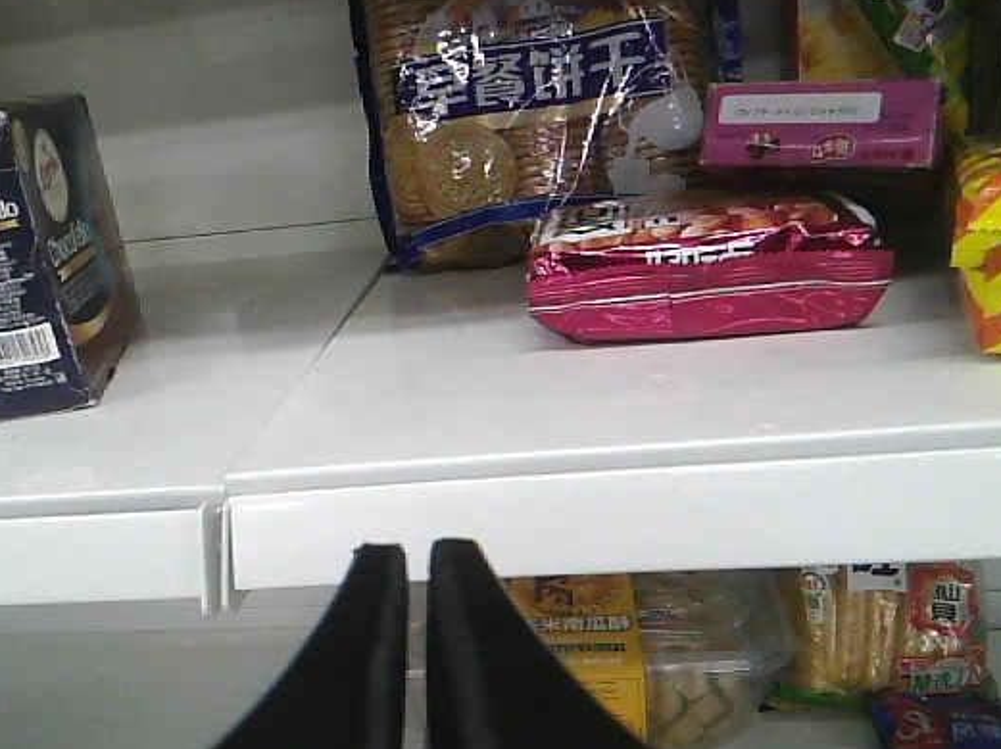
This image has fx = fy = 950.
From the camera's own point of view, is the pink snack bag at (700, 262) toward its left or right?
Answer: Right
If you covered the half of the photo that does show the pink box at (815, 125), which half would stay visible, left or right?
Answer: Left
